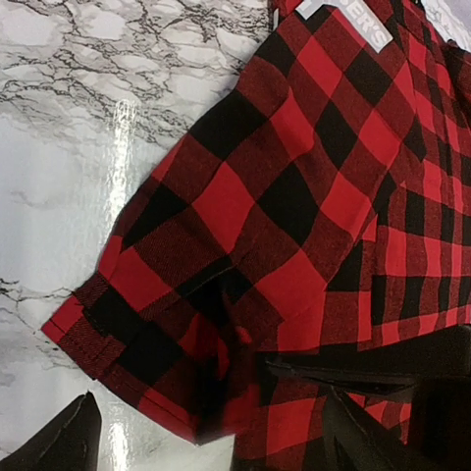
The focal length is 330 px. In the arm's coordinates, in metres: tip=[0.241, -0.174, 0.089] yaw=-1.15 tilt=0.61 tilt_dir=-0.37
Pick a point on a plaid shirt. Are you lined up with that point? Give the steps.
Plaid shirt: pixel (310, 221)
Spot straight below the gripper: (144, 345)
Error right in the picture ≈ 0.104 m
Error up in the picture ≈ 0.064 m
Picture right, in the arm's axes = (cos(yaw), sin(yaw)) = (cos(-1.15), sin(-1.15)) = (0.408, -0.913)
Picture up, in the arm's axes = (-sin(yaw), cos(yaw)) = (0.913, 0.408)
Move = error right × picture right + error up × picture up = 0.104 × (0.408, -0.913) + 0.064 × (0.913, 0.408) = (0.101, -0.069) m
Target = tip + move = (0.241, -0.174) + (0.101, -0.069) = (0.342, -0.243) m
Distance to move = √(0.101² + (-0.069)²) = 0.122 m
Lined up (within 0.02 m)? 0.122 ≥ 0.02, so no
